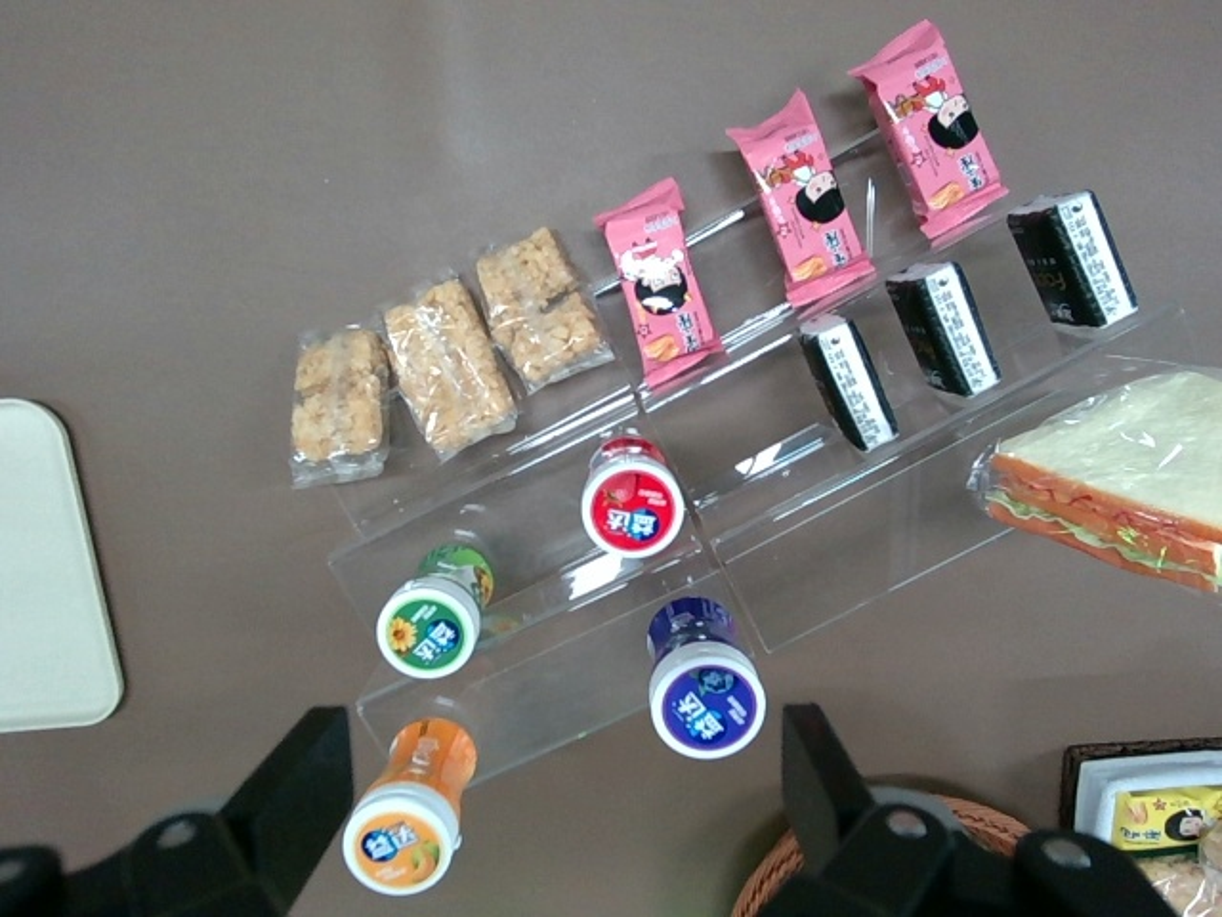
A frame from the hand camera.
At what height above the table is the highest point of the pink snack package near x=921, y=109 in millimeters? 68
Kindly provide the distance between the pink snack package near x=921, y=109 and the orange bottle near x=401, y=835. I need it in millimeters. 509
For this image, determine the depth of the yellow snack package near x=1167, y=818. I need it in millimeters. 588
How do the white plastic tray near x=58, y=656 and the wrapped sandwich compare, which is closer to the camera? wrapped sandwich
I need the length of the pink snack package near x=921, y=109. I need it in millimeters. 120
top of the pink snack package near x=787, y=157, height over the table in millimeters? 67
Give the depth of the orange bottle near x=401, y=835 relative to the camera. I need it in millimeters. 360
